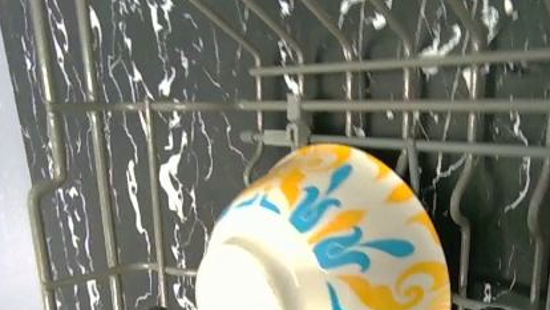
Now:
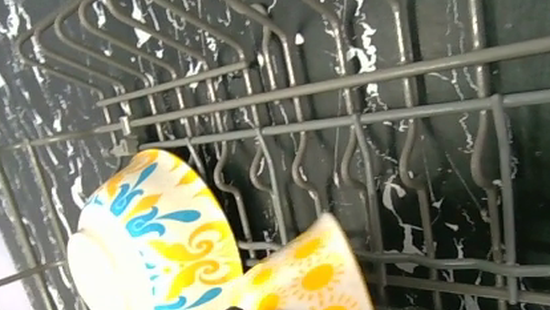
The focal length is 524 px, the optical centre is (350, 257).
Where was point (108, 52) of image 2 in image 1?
[287, 6]
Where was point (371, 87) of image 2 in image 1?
out of view
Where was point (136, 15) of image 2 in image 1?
out of view
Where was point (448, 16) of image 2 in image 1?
out of view
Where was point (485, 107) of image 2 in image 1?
out of view
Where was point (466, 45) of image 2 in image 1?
out of view
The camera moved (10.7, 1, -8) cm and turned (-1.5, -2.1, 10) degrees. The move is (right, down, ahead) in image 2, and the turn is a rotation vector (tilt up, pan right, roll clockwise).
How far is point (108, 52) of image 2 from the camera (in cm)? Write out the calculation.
In image 1: (287, 6)
Lens distortion: small
Corrected for the turn = (287, 6) rotated by (1.5, 2.1, -10) degrees = (262, 4)
Disparity in x = 262 − 108 = 154 px
Pixels from centre = 262 − 350 = -88 px
Depth = (focal length × move right − pixels from centre × move ahead) / disparity = (524 × 10.7 − (-88) × (-8)) / 154 = (5606.8 − 704) / 154 = 4902.8 / 154 = 31.8 cm
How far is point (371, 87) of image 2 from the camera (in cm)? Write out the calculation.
In image 1: out of view, so can't triangulate
Estimated depth ≈ 20.5 cm
